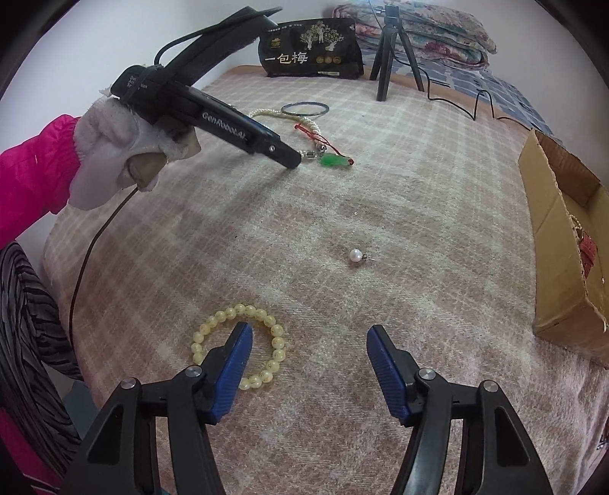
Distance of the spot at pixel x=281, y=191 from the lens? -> It's about 20.0 centimetres away.
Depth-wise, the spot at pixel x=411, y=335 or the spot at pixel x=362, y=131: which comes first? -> The spot at pixel x=411, y=335, I think.
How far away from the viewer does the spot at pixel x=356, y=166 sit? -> About 20.7 centimetres from the camera.
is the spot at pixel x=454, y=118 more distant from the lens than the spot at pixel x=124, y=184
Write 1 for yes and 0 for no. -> 1
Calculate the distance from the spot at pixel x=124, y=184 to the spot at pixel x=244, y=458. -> The distance is about 23.0 centimetres.
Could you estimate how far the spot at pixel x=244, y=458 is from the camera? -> The depth is 10.2 centimetres.
